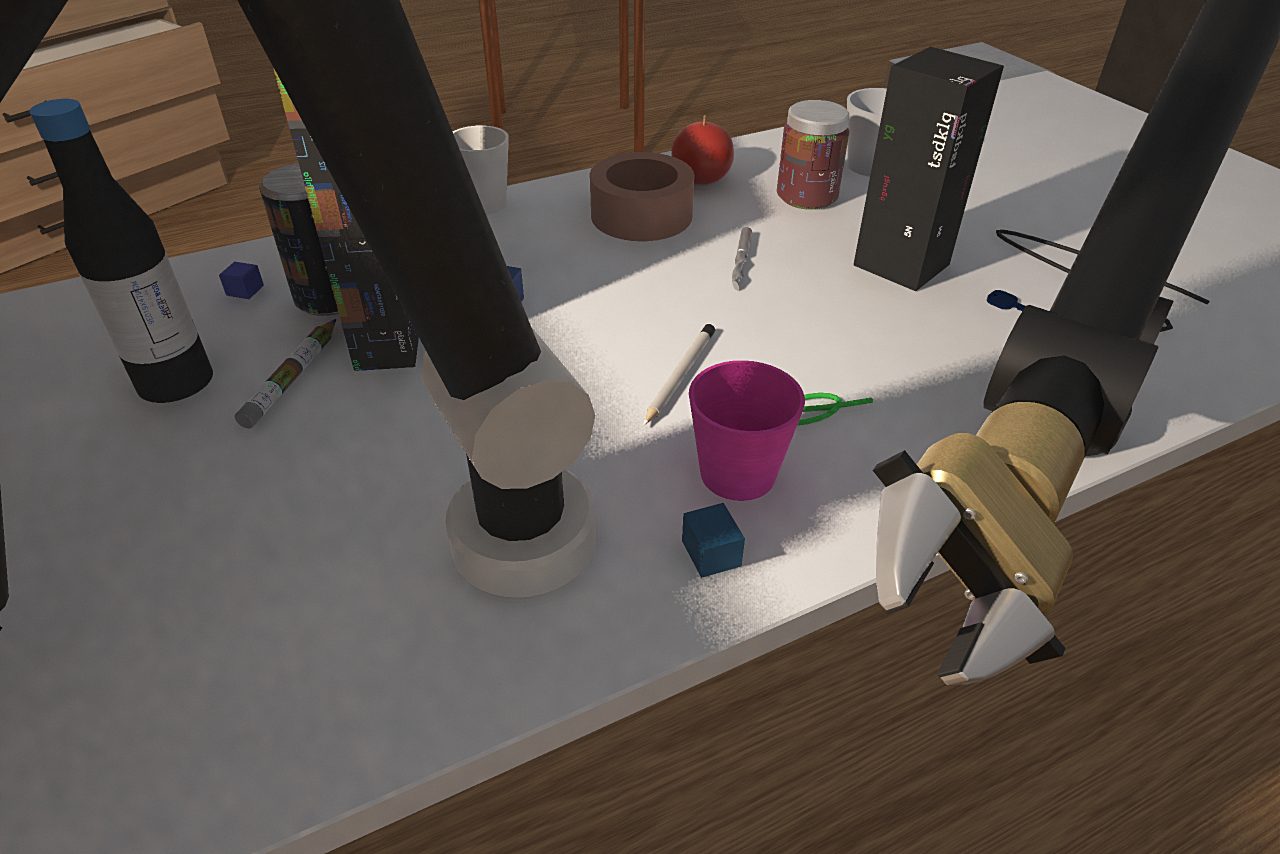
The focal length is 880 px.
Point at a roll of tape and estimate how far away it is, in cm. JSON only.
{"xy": [641, 207], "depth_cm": 88.7}
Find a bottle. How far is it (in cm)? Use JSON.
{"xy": [122, 263], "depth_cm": 63.3}
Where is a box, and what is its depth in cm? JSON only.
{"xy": [924, 164], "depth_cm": 77.2}
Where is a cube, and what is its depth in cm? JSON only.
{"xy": [241, 280], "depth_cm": 81.2}
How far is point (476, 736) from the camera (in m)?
0.496
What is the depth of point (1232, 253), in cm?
90.0
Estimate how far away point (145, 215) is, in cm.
64.6
